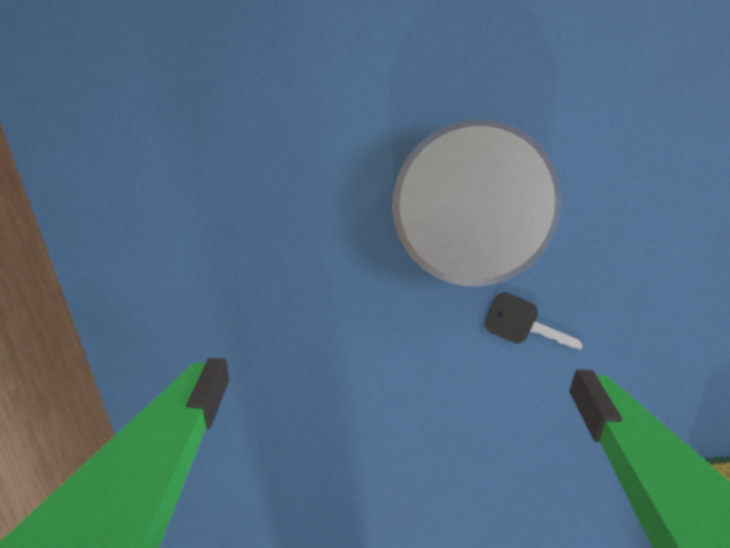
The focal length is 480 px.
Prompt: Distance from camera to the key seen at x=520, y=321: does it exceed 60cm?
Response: no

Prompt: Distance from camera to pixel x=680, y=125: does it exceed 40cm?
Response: no

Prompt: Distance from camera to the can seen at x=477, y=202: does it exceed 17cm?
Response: yes

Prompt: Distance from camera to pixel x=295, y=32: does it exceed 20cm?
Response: yes

